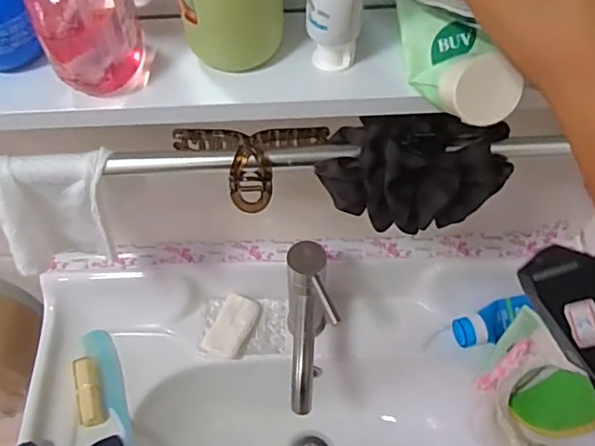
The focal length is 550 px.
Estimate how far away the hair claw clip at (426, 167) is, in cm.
42.6
